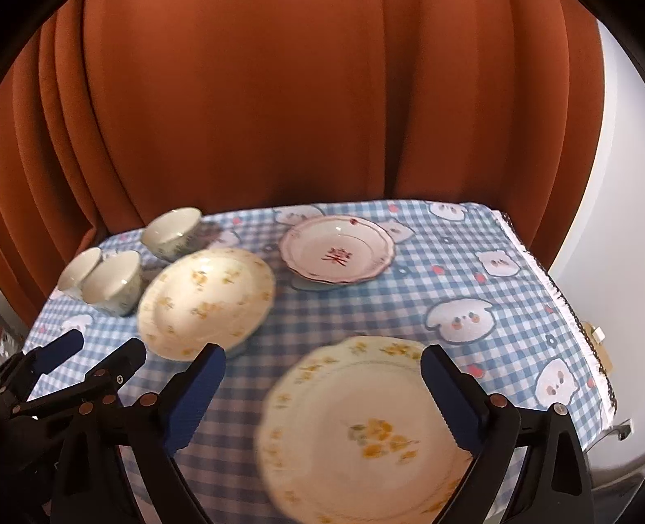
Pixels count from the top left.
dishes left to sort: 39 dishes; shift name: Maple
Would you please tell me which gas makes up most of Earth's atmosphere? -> Nitrogen makes up most of Earth's atmosphere.
Who's farther from the camera here, the point seen at [336, 254] or the point at [370, 215]? -> point at [370, 215]
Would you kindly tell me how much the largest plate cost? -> I can't tell from the photo how much the largest plate cost.
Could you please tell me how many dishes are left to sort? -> 39 dishes
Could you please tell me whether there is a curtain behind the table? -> Yes, a curtain hangs behind the table.
Which is nearer to the camera, would you say: the point at [443, 147] or the point at [216, 287]? -> point at [216, 287]
What's the as-the-crow-flies distance from the point seen at [336, 254] to the blue checked tablecloth seen at [467, 283], in metres? Just the number. -> 0.22
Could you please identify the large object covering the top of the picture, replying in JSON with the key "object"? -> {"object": "curtain"}
